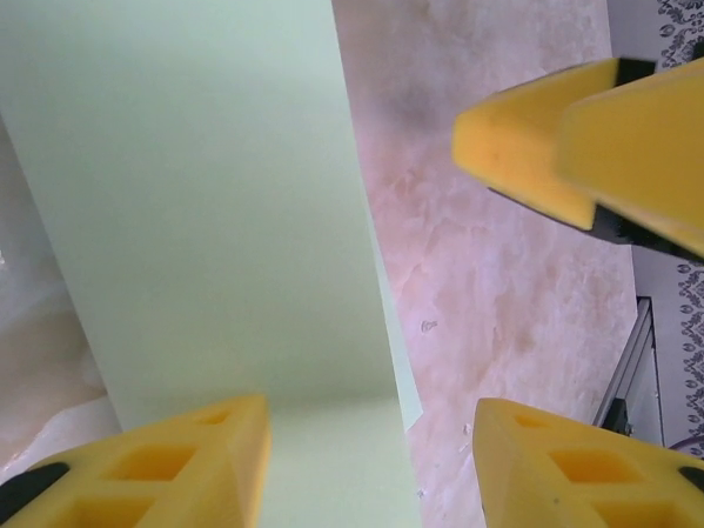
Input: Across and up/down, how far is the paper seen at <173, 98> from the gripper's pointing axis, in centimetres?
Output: Left 3.9 centimetres, then up 5.9 centimetres.
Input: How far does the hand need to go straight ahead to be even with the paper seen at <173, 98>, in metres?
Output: 0.024 metres.
